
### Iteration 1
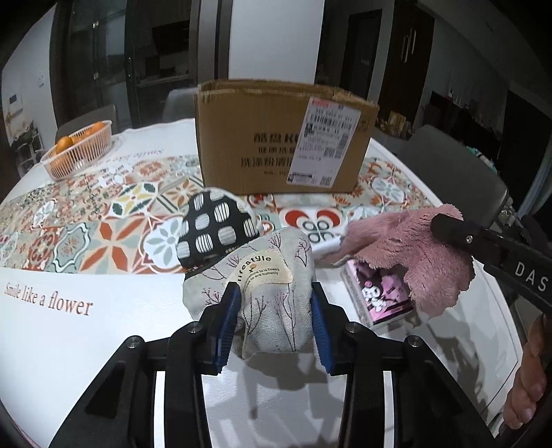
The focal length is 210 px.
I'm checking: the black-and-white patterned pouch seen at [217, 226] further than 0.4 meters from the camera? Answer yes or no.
No.

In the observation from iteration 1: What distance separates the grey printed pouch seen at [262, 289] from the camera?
0.114 meters.

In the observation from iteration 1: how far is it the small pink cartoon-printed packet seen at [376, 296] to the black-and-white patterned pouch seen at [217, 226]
0.164 meters.


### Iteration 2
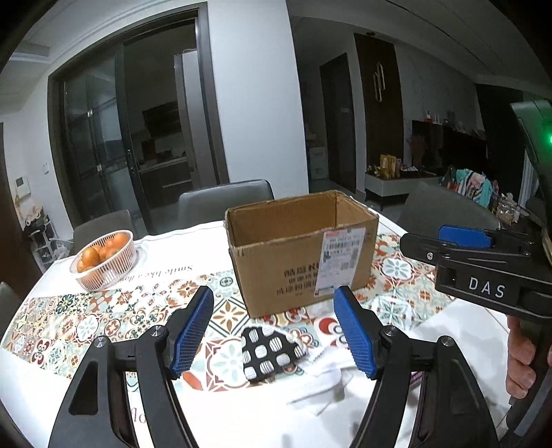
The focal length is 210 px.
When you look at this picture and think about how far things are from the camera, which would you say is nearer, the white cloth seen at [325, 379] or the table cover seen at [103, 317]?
The white cloth.

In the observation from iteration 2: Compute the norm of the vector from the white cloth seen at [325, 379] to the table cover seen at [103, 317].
0.481 meters.

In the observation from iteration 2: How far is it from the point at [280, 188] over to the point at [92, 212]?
1.726 meters.

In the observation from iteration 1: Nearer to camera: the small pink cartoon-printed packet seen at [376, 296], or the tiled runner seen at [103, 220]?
The small pink cartoon-printed packet.

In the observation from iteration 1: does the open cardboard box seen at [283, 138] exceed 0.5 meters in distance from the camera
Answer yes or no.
No.

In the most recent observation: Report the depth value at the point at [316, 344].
0.290 meters.

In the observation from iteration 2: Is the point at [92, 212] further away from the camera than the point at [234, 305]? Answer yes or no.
Yes.

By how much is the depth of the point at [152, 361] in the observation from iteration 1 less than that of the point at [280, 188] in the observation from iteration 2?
1.521 meters.

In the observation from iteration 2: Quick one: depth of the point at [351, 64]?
1.962 meters.

